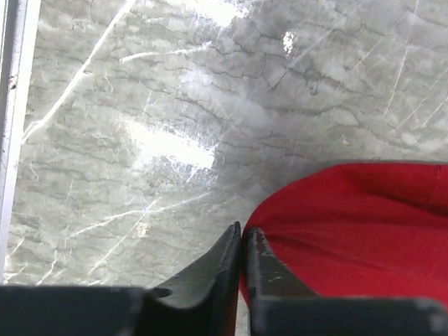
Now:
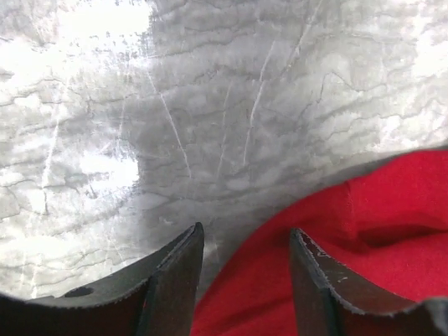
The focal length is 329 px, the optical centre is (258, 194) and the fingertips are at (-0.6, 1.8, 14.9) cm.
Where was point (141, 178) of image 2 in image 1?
[353, 98]
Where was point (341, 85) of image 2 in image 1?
out of view
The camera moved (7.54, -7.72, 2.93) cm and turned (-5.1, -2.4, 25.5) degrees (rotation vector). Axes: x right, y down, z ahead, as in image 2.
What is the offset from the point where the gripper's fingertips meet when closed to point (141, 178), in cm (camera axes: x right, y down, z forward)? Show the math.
Same point in image 1: (353, 98)
Lens distortion: small
With the camera's turn undone = (353, 98) rotated by (5.1, 2.4, -25.5) degrees = (312, 28)
Disparity in x = 312 - 141 = 171 px
Pixels from centre = 312 - 258 = 54 px
Depth = (focal length · move right - pixels from centre · move ahead) / disparity = (329 · 7.54 - 54 · 2.93) / 171 = (2480.66 - 158.22) / 171 = 2322.44 / 171 = 13.6 cm
Right of the camera = (x - centre x) · depth / focal length = (141 - 258) · 13.6 / 329 = -4.8 cm
Down from the camera = (y - centre y) · depth / focal length = (178 - 194) · 13.6 / 329 = -0.7 cm
Offset = (right, down, depth) - fingertips = (-4.8, -0.7, 13.6) - (-0.6, 1.8, 14.9) = (-4.2, -2.5, -1.3) cm
Between the fingers? no
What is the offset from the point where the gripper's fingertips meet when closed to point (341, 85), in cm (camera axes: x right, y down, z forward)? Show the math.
Same point in image 1: out of view, so can't triangulate
Depth ≈ 13.3 cm
Right of the camera = (x - centre x) · depth / focal length = (341 - 258) · 13.3 / 329 = 3.4 cm
Down from the camera = (y - centre y) · depth / focal length = (85 - 194) · 13.3 / 329 = -4.4 cm
Offset = (right, down, depth) - fingertips = (3.4, -4.4, 13.3) - (-0.6, 1.8, 14.9) = (4.0, -6.2, -1.6) cm
Between the fingers? no
